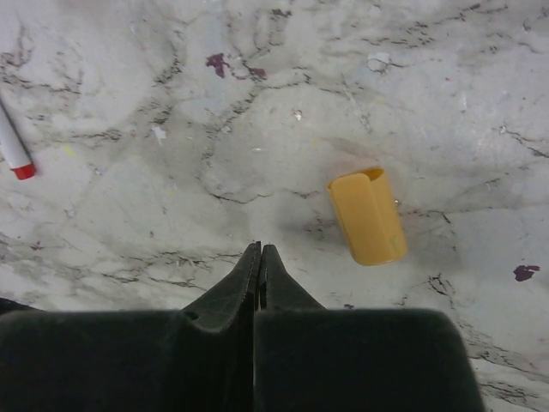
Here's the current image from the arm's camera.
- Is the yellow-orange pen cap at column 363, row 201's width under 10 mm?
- No
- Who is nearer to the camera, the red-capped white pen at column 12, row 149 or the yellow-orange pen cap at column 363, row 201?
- The yellow-orange pen cap
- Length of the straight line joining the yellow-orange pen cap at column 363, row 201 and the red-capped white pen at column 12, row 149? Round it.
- Roughly 0.19 m
